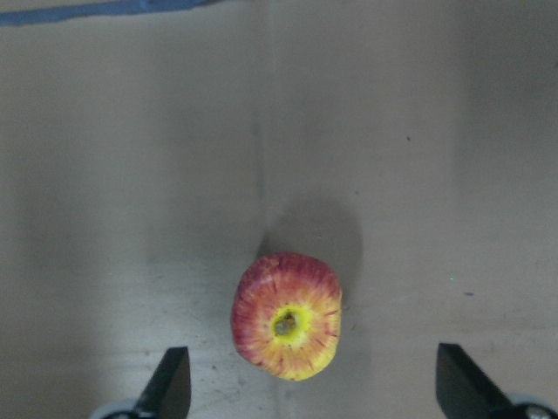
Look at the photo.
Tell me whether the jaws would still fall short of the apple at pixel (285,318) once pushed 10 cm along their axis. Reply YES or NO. NO
